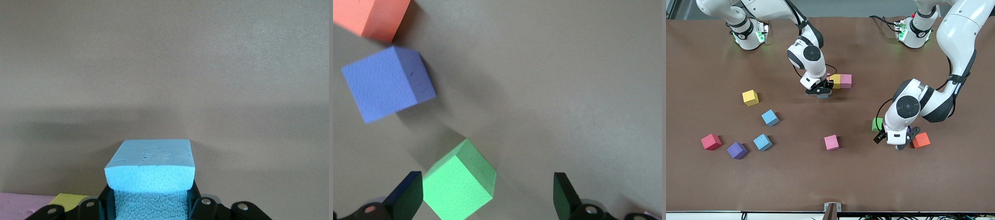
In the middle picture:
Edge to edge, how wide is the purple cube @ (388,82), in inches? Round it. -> 3 in
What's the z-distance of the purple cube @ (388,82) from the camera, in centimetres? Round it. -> 22 cm
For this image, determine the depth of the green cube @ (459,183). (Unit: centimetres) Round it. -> 23 cm
